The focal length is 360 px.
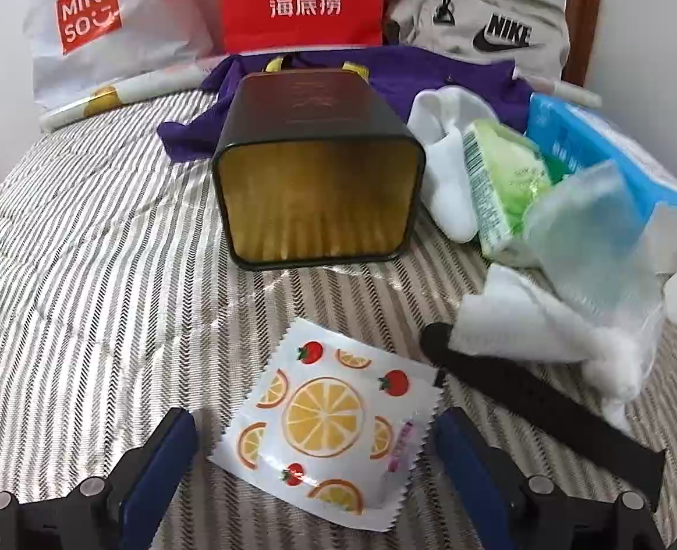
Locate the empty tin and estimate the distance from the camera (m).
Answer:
[317,187], 0.134 m

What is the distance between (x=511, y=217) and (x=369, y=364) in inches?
3.62

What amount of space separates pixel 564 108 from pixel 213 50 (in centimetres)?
44.1

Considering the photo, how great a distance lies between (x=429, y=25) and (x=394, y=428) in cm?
54.2

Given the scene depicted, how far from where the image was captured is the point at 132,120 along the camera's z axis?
1.041 feet

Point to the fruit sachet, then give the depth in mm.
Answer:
(325, 423), 112 mm

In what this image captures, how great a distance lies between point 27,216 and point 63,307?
0.465ft

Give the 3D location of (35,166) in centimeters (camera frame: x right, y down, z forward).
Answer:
(-32.1, -13.2, 27.1)

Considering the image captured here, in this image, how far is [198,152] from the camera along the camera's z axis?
9.31 inches

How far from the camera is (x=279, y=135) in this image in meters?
0.119

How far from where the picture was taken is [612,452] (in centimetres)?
10.2

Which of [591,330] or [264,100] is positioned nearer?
[591,330]

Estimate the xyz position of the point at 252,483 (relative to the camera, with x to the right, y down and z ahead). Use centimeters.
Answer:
(-2.7, 6.5, 9.6)

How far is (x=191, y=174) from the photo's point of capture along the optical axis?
8.87 inches

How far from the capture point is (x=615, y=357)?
115mm

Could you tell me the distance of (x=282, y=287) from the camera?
0.154 meters

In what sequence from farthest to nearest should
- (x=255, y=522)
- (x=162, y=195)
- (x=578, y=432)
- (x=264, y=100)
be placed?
(x=162, y=195), (x=264, y=100), (x=578, y=432), (x=255, y=522)

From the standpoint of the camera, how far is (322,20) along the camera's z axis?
409 mm

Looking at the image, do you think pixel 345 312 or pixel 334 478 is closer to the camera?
pixel 334 478
